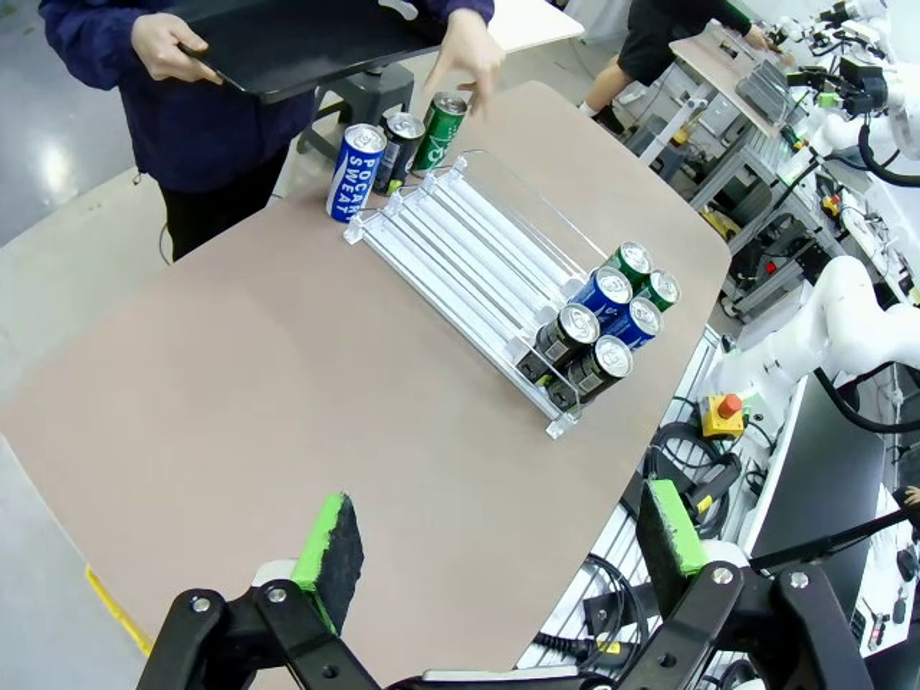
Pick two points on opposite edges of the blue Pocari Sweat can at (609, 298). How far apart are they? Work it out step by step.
Real size ~ 5.3 cm
Opposite edges: (588, 282), (623, 309)
Size in pixels = sqrt((623 - 588)**2 + (309 - 282)**2) = 44 px
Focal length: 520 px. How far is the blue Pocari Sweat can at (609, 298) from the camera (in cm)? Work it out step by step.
Distance from the camera = focal length * real size / size in pixels = 520 * 5.3 / 44 = 62.6 cm
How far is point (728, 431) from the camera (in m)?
0.89
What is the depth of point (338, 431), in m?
0.54
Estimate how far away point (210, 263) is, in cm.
57.4
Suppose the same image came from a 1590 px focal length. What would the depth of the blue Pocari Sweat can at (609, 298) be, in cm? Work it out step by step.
Distance from the camera = focal length * real size / size in pixels = 1590 * 5.3 / 44 = 191.5 cm
